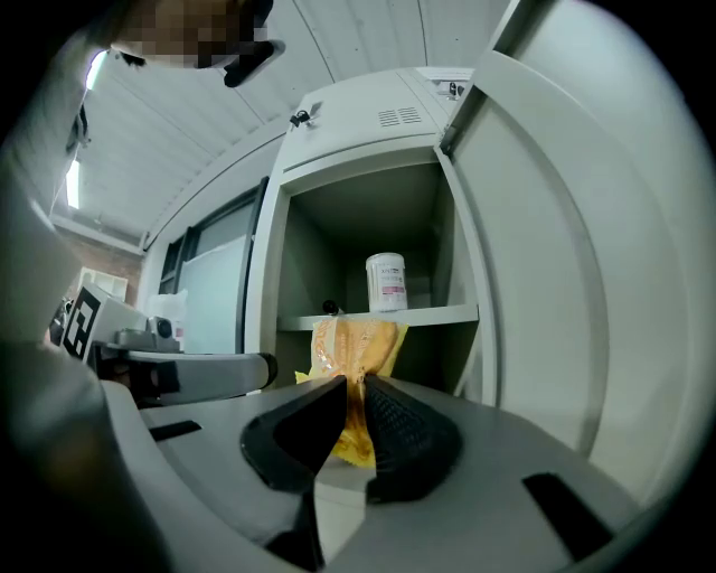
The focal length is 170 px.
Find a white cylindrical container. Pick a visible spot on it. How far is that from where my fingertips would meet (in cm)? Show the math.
Where the fingertips would meet: at (347, 368), depth ~ 10.7 cm
White cylindrical container: at (384, 268), depth ~ 21.6 cm
Ahead = object depth - fingertip depth = 21.6 - 10.7 = 10.9 cm
Right of the fingertips ~ 4.1 cm
Down from the fingertips ~ -8.0 cm
Straight-line distance = sqrt(ahead**2 + right**2 + down**2) = sqrt(10.9**2 + 4.1**2 + (-8.0)**2) = 14.1 cm
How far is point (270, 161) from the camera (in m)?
1.251
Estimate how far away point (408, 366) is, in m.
0.493
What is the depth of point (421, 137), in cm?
18.4
